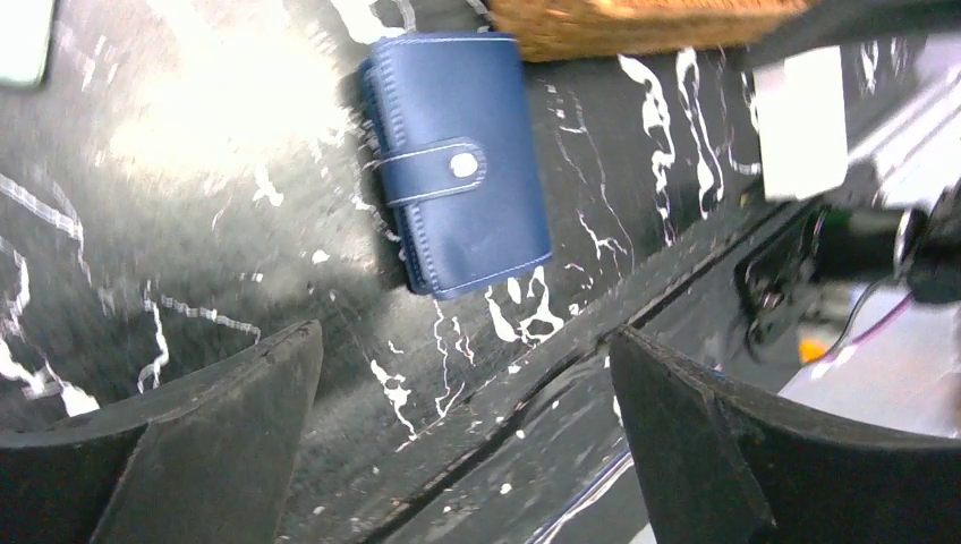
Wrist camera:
Could you tell me how long the card holder seen at (445,96) is in the real world (mm)? Just the number.
105
Q: distance between the woven tray seen at (566,28) and the card holder seen at (445,96) (mm)? Just the number.
60
